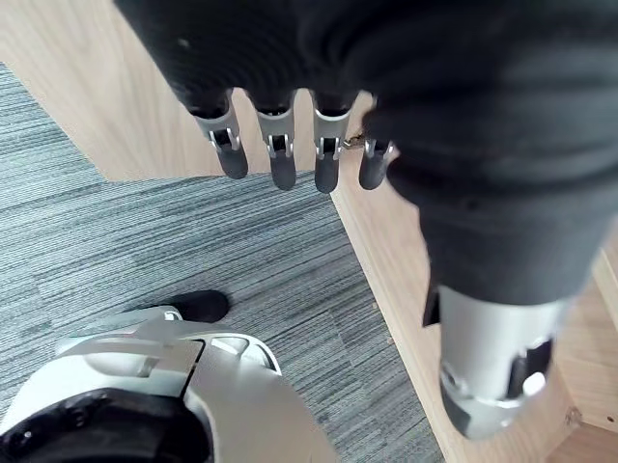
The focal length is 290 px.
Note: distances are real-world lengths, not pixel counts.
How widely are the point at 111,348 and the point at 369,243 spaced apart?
58.0cm

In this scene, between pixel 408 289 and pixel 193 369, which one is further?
pixel 408 289

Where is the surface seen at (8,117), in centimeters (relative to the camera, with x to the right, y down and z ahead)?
(-58.1, -23.3, 54.1)

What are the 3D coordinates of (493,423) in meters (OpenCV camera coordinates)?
(0.041, 0.043, 0.068)

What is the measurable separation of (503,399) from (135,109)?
422 mm

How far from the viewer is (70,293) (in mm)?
518

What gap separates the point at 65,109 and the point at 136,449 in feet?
1.27

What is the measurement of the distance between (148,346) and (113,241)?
54.3 centimetres

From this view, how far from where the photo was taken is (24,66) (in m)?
0.26

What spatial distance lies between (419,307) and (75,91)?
676 mm

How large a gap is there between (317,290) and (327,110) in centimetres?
55.8

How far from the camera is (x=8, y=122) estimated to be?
1.768 feet

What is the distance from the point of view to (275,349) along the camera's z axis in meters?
0.60

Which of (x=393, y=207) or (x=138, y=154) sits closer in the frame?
(x=138, y=154)

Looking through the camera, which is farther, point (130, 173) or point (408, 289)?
point (408, 289)

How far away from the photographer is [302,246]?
0.66 metres

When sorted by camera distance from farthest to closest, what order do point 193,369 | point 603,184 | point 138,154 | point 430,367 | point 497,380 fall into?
point 430,367 > point 138,154 > point 193,369 > point 497,380 > point 603,184

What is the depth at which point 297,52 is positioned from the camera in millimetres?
60

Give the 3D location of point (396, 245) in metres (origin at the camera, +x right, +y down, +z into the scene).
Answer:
(0.184, 0.011, 0.676)

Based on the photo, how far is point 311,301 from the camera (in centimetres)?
64.6

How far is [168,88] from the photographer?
12.62 inches

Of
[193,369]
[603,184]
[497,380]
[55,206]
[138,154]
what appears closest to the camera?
[603,184]

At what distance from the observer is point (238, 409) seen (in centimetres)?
10.2
